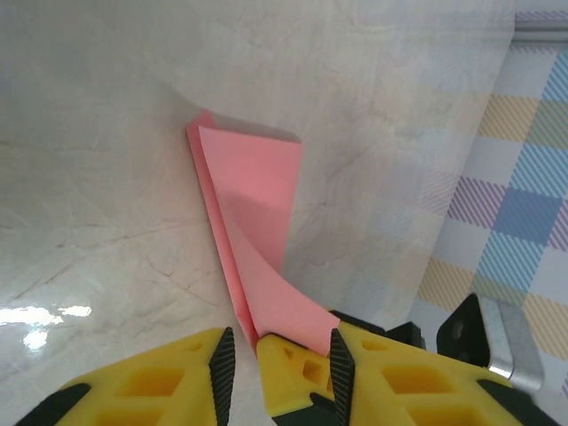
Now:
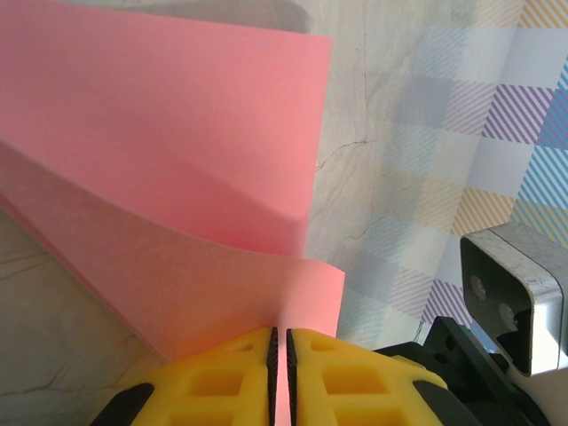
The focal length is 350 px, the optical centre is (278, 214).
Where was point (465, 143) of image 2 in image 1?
[426, 219]
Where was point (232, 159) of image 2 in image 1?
[250, 200]
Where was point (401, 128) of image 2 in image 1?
[355, 199]
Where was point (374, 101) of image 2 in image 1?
[332, 181]
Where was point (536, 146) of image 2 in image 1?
[492, 231]
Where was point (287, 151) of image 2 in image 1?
[276, 201]
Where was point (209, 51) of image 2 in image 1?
[248, 156]
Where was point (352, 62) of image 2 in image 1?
[317, 160]
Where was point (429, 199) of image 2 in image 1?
[387, 257]
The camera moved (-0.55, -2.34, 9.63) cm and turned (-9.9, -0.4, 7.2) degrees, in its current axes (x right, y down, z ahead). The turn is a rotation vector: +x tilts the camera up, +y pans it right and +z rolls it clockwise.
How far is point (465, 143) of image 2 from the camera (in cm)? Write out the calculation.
Match in image 1: (426, 219)
Lens distortion: small
With the camera's turn undone = (426, 219) rotated by (9.9, 0.4, -7.2) degrees = (427, 139)
Parallax in x = 427 - 465 = -38 px
Pixels from centre = 427 - 278 = 149 px
Depth = (focal length · move right - pixels from centre · move ahead) / parallax = (350 · (-0.55) - 149 · 9.63) / (-38) = (-192.5 - 1434.87) / (-38) = -1627.37 / (-38) = 42.8 cm
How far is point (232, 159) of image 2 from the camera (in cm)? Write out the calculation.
Match in image 1: (250, 200)
Lens distortion: small
With the camera's turn undone = (250, 200) rotated by (9.9, 0.4, -7.2) degrees = (246, 142)
Parallax in y = 142 - 159 = -17 px
Pixels from centre = 142 - 214 = -72 px
Depth = (focal length · move down - pixels from centre · move ahead) / parallax = (350 · (-2.34) - (-72) · 9.63) / (-17) = (-819 - (-693.36)) / (-17) = -125.64 / (-17) = 7.4 cm
